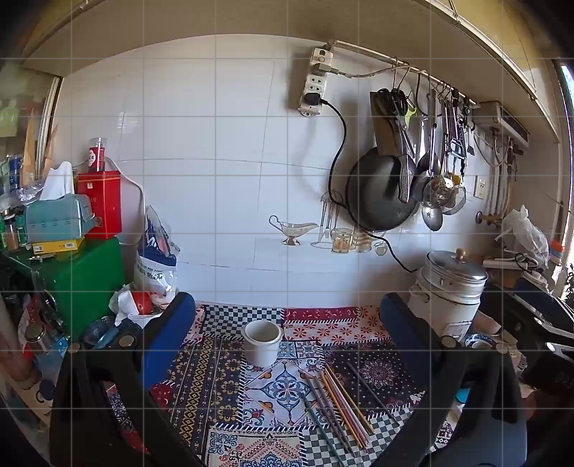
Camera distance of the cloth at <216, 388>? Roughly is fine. about 15 in
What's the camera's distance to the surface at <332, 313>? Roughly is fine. about 26 in
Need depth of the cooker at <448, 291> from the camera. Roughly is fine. about 18 in
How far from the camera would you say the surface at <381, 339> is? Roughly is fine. about 23 in
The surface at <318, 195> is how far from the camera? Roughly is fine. about 23 in
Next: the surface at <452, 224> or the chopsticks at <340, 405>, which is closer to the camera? the chopsticks at <340, 405>
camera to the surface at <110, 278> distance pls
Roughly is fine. about 18 in
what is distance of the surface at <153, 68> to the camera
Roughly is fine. about 17 in
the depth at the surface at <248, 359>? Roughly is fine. about 19 in
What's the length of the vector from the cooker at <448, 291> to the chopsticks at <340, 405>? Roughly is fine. about 16 in
